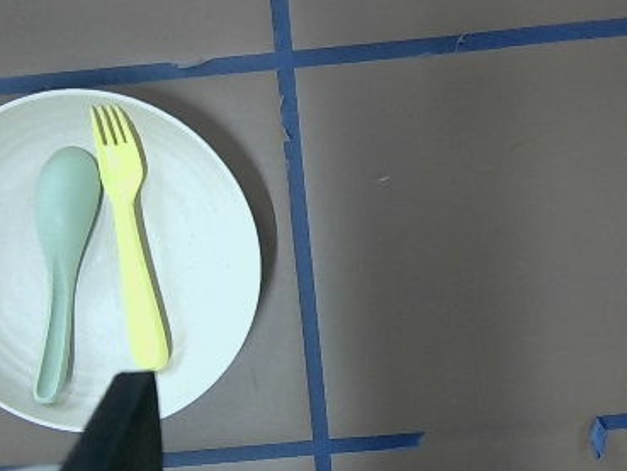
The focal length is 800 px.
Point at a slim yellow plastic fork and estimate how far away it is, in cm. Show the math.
Location: (114, 136)
Endpoints: (111, 105), (157, 370)
Span in the image = √((157 − 111)² + (370 − 105)²) = 269 px
True span ≈ 15.5 cm
Depth = focal length × true span ÷ span in the image = 800 × 15.5 ÷ 269 = 46.1 cm
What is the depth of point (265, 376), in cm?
48.4
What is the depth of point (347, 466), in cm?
49.2
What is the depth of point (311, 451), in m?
0.491
